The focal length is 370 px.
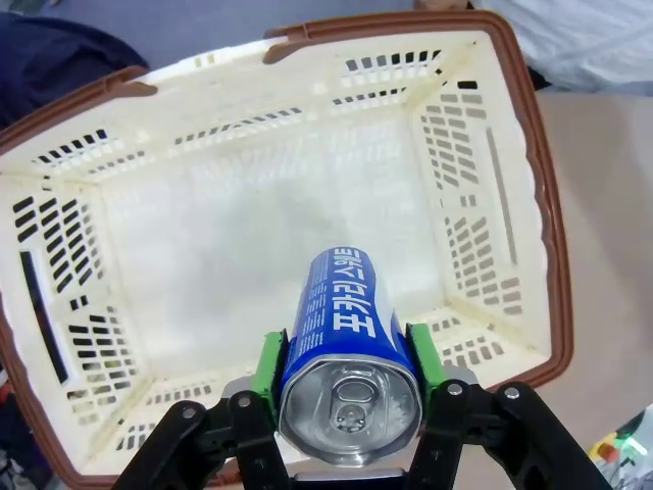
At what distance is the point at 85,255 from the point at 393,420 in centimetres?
33.3

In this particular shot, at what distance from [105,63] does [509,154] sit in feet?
2.622

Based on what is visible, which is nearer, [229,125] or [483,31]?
[483,31]

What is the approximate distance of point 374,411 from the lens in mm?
110

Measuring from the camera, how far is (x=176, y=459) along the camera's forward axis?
0.084 meters

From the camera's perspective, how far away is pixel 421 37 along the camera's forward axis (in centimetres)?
20.0

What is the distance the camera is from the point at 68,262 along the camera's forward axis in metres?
0.280

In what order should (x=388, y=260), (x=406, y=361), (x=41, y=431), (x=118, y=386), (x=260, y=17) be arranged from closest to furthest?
(x=406, y=361) → (x=41, y=431) → (x=118, y=386) → (x=388, y=260) → (x=260, y=17)

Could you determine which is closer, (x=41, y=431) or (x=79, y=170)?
(x=41, y=431)

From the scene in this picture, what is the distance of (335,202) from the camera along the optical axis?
0.390m

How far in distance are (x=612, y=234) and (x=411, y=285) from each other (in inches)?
13.59

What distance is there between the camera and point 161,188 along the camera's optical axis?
0.370 meters

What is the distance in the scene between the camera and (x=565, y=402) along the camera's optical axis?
455 millimetres

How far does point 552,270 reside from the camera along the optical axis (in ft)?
0.691

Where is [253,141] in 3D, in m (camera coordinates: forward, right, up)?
(0.376, -0.078, 0.116)

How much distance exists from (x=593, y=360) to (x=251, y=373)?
1.659ft

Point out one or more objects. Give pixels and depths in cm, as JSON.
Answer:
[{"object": "blue can", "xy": [343, 291], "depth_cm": 15.5}, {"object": "shopping basket", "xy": [465, 173], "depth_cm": 30.2}]

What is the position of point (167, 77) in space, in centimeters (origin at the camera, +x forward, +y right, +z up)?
(18.0, -9.0, 9.8)
